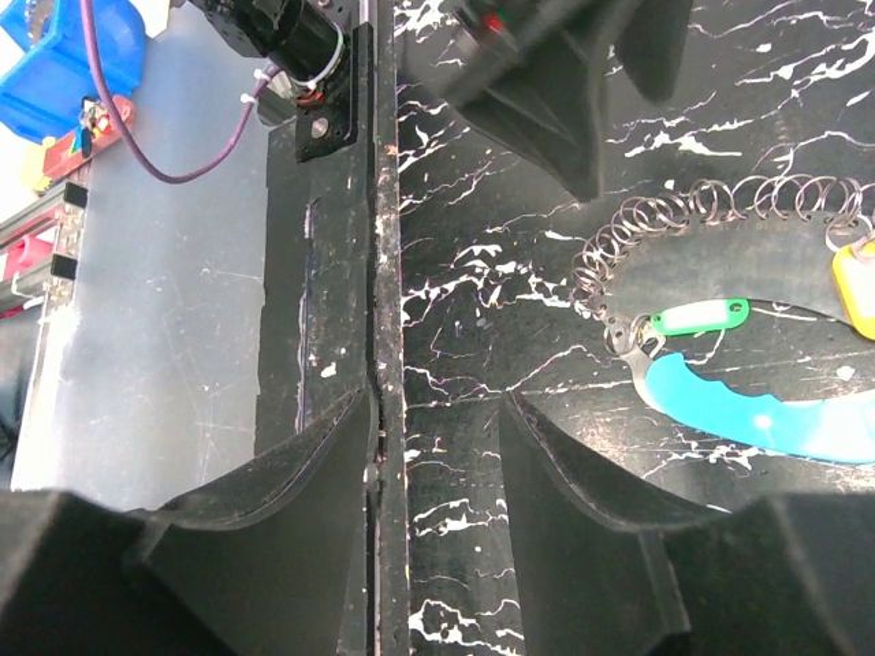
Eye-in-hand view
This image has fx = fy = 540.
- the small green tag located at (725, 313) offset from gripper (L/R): Right 15.5 cm
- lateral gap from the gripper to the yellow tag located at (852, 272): Right 20.2 cm
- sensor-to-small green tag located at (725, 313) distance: 28.5 cm
